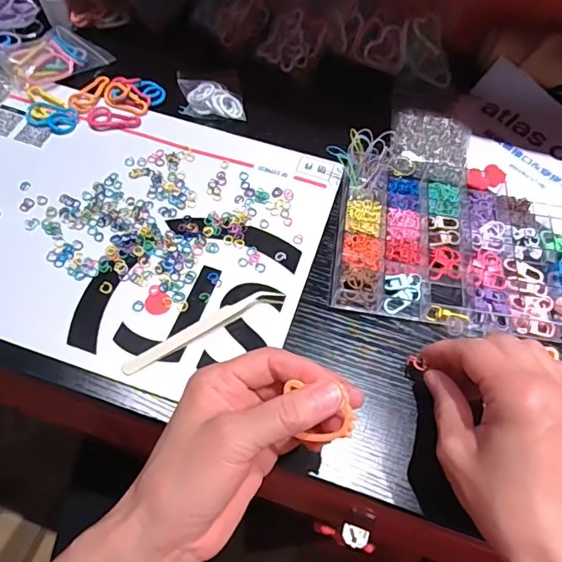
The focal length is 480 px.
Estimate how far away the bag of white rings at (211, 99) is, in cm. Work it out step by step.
Edges: (178, 111), (245, 111)
Physical size parallel to the image plane ≈ 6.3 cm
Apparent size = 245 - 178 = 67 px
Depth = focal length * physical size / apparent size = 480 * 6.3 / 67 = 45.1 cm
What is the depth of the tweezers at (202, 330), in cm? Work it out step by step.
Edges: (121, 367), (280, 293)
Physical size parallel to the image plane ≈ 12.5 cm
Apparent size = sqrt((280 - 121)^2 + (367 - 293)^2) = 175 px
Depth = focal length * physical size / apparent size = 480 * 12.5 / 175 = 34.3 cm
